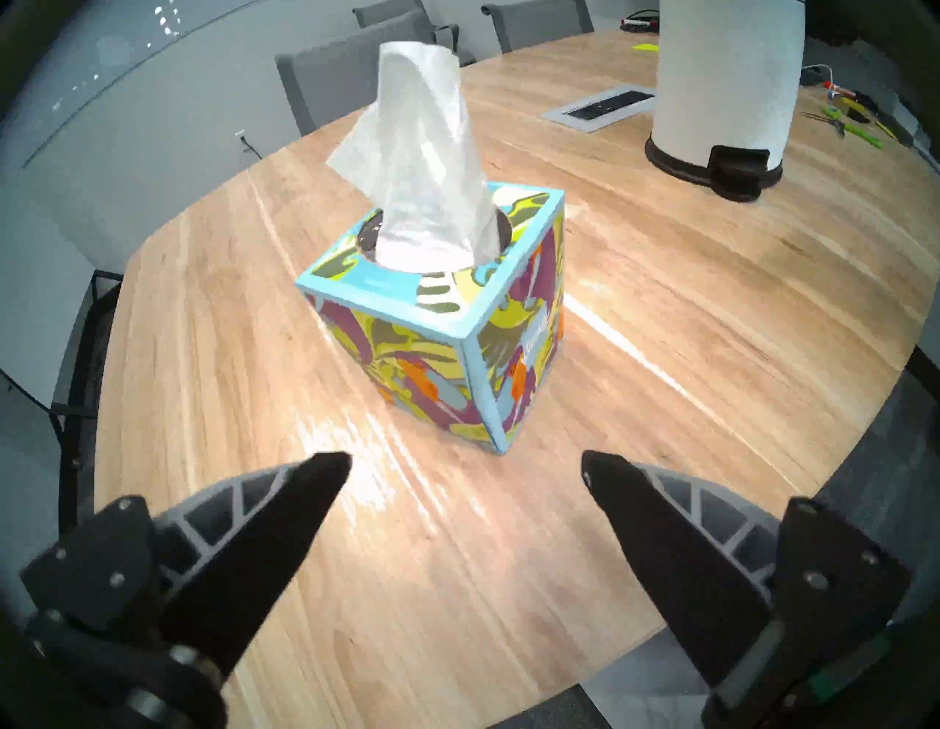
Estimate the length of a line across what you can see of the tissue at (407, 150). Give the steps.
Real size: about 9.3 cm
Opposite edges: (380, 46), (438, 271)
Size in pixels = sqrt((438 - 380)^2 + (271 - 46)^2) = 232 px
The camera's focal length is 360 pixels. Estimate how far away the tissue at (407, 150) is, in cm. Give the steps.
Distance = focal length * real size / size in pixels = 360 * 9.3 / 232 = 14.4 cm
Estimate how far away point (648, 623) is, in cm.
17.1
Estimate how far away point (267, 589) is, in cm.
7.0
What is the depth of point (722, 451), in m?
0.214
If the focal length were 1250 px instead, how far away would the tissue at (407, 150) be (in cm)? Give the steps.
Distance = focal length * real size / size in pixels = 1250 * 9.3 / 232 = 50.1 cm
